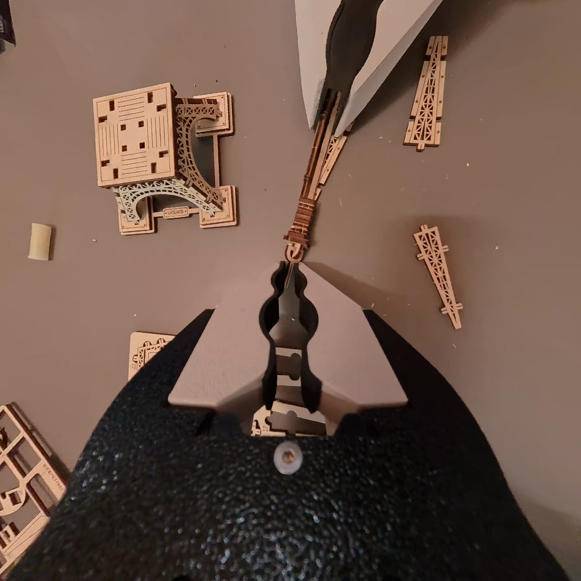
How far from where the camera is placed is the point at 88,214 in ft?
0.57

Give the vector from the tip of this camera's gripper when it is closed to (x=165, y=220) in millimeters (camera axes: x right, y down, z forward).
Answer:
(-85, -33, 14)

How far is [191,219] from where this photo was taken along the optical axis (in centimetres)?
16.4

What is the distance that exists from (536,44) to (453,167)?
0.244ft

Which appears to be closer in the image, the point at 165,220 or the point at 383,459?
the point at 383,459

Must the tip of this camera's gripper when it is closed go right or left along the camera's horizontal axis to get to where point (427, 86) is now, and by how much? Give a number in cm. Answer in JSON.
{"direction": "right", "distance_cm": 7.7}

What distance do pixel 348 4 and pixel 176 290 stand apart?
0.676 ft

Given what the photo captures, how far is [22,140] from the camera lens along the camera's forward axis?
0.595 ft

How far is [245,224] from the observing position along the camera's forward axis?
0.520 ft

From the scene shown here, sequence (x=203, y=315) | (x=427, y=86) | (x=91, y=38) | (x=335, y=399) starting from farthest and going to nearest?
1. (x=91, y=38)
2. (x=427, y=86)
3. (x=203, y=315)
4. (x=335, y=399)

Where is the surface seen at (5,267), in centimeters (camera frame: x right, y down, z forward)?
(-21.7, -1.8, 18.6)

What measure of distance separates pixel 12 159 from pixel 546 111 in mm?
351

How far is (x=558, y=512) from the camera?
0.13 meters

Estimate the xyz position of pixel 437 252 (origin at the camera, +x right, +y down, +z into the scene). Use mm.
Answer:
(84, -22, 139)

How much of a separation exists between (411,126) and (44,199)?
0.838ft

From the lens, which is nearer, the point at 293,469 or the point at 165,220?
the point at 293,469

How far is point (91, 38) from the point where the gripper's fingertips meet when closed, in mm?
215

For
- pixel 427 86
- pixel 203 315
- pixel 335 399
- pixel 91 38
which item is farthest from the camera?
pixel 91 38

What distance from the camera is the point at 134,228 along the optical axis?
16.4cm

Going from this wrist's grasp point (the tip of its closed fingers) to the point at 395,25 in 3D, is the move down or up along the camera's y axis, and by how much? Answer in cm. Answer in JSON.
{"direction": "up", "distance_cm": 9.8}

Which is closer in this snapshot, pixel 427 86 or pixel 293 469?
pixel 293 469

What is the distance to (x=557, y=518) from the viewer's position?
13.5 centimetres

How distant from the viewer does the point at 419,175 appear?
0.466 ft

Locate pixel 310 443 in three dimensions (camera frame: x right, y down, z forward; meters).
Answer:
(0.004, 0.033, 0.052)

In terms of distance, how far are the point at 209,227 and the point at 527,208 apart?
0.18 meters

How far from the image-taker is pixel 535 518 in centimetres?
13.6
